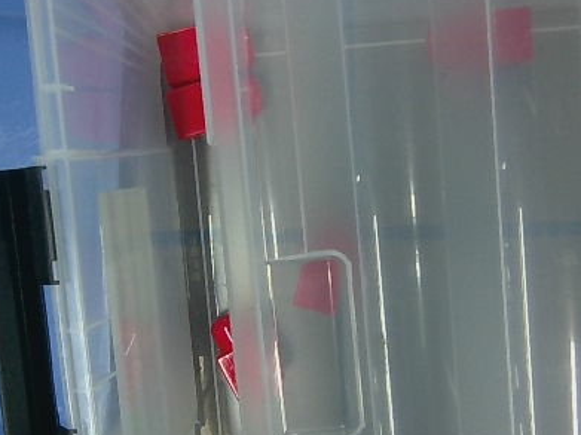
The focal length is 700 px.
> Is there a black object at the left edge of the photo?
Yes, a black object is at the left edge.
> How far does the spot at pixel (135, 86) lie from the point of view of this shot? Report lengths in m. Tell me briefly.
0.403 m or so.
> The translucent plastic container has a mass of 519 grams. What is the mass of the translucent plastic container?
Its mass is 519 grams.
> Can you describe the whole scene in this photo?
A translucent plastic container or lid fills most of the view, with several red objects seen inside or through it. A black object sits at the left edge, and a blue surface shows on the left side.
